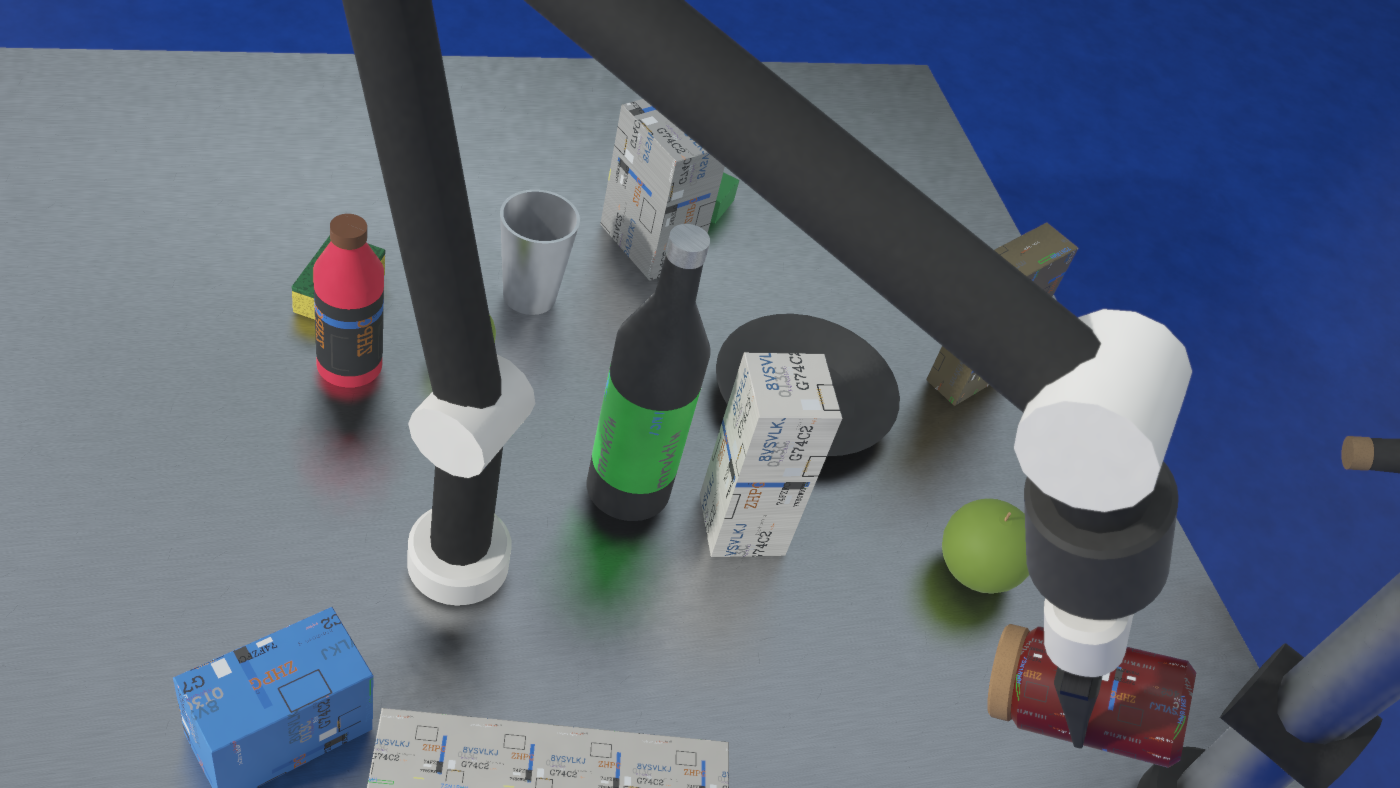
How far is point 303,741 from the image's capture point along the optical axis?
94.9 centimetres

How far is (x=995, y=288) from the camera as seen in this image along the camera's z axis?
0.597 meters

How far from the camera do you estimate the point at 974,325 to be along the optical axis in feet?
1.962

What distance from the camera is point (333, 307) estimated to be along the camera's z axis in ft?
3.726

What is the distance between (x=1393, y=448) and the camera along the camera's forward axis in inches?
46.47

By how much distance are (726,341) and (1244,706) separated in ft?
1.892

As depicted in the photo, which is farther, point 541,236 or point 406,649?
point 541,236

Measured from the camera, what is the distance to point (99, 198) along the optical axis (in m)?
1.306

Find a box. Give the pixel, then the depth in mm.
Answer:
(276, 702), 914 mm

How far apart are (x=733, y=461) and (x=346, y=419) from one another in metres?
0.354

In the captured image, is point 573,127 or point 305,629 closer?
point 305,629

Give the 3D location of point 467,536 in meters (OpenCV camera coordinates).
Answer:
(-0.180, 0.110, 1.039)

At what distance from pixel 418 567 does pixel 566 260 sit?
0.351 m

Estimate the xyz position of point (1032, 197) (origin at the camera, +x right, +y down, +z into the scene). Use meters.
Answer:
(0.646, -0.382, 2.606)

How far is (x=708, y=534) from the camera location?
1.171m

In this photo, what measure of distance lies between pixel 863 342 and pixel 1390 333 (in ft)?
5.432

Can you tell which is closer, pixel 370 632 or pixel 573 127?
pixel 370 632

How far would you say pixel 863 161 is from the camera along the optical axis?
613 millimetres
